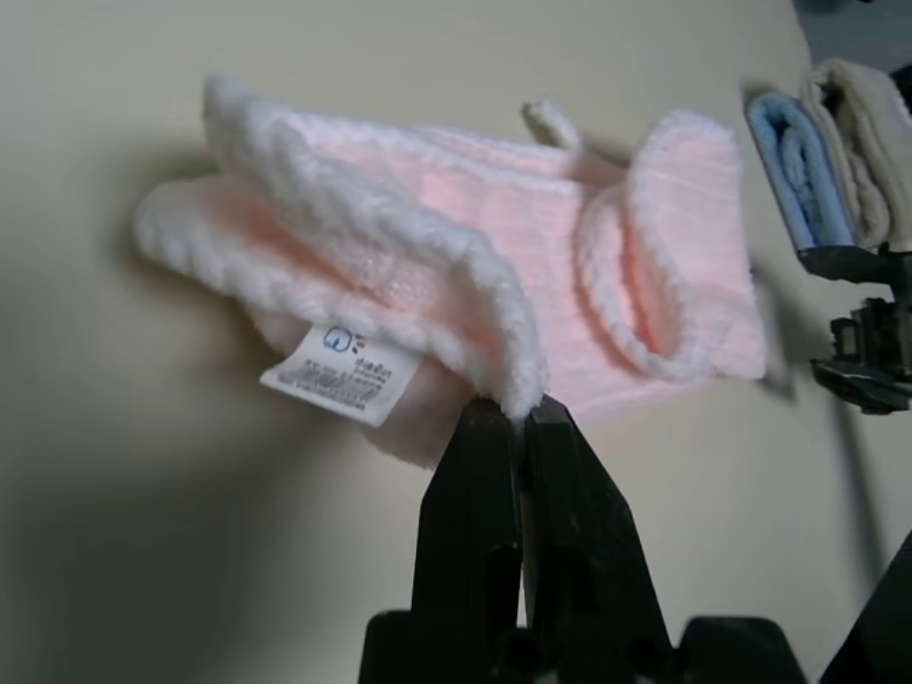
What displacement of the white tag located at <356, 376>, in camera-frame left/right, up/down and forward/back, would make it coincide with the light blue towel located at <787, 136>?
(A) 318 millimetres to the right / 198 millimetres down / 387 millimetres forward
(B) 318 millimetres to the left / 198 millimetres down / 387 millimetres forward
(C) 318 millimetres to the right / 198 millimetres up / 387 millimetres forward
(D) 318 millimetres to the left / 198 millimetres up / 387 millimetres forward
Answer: C
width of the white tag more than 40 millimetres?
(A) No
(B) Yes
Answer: A
